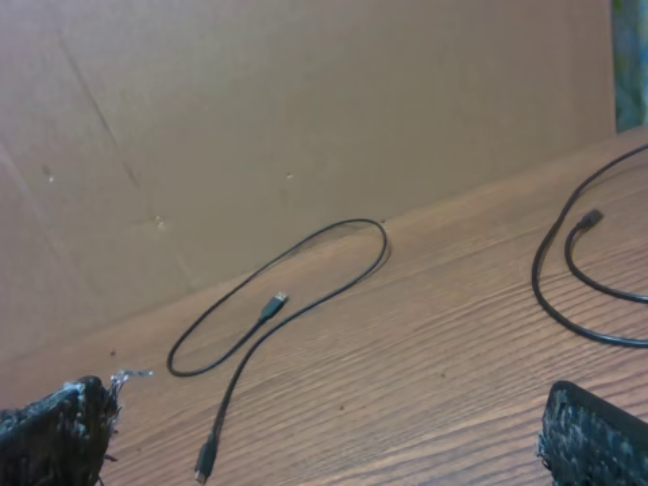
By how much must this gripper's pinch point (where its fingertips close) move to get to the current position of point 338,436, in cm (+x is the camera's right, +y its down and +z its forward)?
(0.9, 11.0, 23.0)

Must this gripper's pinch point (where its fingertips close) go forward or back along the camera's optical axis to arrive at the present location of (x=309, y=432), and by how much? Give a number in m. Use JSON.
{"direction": "forward", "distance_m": 0.244}

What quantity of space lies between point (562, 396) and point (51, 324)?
734 millimetres

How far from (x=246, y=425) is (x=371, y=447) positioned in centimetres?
11.7

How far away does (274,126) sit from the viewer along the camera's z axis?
0.580 metres

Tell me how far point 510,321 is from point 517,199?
243 millimetres

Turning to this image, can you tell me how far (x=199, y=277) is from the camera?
651 mm

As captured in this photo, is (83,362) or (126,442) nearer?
(126,442)

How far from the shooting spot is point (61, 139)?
56.4cm

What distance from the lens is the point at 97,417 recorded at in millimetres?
92

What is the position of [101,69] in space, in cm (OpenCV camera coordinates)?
(-27.1, -21.2, 53.7)

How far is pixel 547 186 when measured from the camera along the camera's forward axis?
558 millimetres

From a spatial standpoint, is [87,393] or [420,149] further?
[420,149]

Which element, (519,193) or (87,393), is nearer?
(87,393)

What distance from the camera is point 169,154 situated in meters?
0.582

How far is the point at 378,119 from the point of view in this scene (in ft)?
1.929

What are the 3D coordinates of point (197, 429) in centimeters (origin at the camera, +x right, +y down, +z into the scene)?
(-11.0, 16.4, 38.5)

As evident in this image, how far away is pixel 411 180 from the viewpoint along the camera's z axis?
624 mm

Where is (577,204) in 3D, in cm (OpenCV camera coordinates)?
(29.2, -4.4, 49.5)

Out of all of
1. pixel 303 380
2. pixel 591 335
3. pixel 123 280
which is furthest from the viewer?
pixel 123 280

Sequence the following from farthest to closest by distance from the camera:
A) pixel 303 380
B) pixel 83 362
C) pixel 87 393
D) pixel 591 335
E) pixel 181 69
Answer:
pixel 83 362
pixel 181 69
pixel 303 380
pixel 591 335
pixel 87 393

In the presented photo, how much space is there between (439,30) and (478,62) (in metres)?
0.069

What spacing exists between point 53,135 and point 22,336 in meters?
0.312

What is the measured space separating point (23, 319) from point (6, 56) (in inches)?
14.32

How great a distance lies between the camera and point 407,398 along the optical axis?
0.335 meters

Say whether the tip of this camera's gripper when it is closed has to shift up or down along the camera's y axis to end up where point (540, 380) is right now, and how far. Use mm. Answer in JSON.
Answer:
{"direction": "down", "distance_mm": 63}

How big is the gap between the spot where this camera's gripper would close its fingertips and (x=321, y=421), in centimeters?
27.1
